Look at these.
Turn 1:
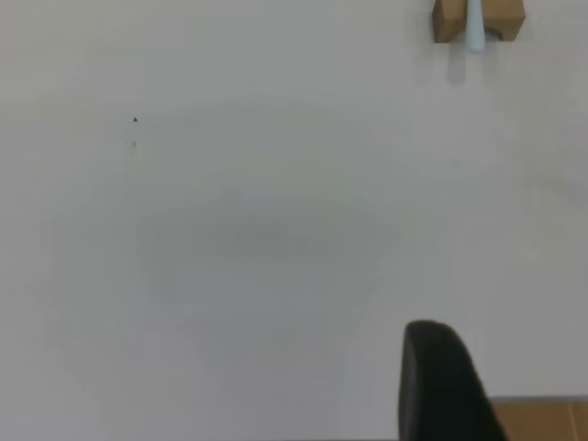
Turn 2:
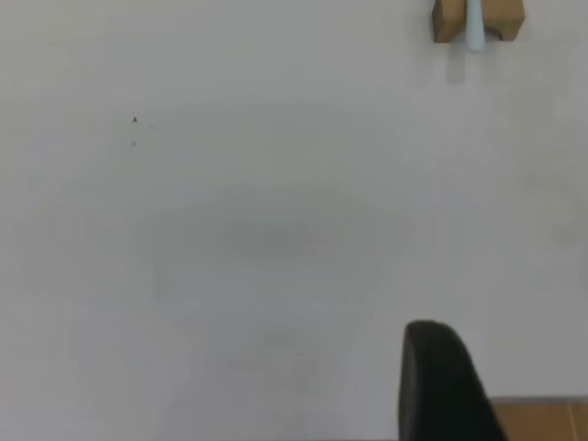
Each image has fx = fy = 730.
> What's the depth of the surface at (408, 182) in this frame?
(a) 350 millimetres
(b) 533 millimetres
b
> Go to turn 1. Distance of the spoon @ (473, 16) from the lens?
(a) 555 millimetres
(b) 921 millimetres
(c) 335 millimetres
a
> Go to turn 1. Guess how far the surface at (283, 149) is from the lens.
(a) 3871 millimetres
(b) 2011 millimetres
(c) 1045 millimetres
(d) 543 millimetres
d
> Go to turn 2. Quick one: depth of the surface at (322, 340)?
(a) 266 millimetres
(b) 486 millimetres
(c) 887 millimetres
b
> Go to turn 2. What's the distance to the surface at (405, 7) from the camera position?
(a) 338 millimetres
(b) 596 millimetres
b
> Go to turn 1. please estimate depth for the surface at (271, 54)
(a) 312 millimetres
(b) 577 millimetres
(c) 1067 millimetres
b
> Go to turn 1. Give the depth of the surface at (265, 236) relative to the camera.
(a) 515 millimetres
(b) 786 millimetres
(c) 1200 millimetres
a
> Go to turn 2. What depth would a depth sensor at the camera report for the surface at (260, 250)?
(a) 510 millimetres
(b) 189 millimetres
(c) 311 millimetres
a
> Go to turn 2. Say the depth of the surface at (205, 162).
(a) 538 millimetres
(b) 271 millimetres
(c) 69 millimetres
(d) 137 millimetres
a
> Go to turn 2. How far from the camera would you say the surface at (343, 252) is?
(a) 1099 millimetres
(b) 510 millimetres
b
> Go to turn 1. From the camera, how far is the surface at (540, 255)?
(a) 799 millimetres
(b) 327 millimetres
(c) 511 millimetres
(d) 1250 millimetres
c
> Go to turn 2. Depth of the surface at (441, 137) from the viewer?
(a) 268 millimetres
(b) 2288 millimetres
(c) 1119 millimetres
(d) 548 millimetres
d
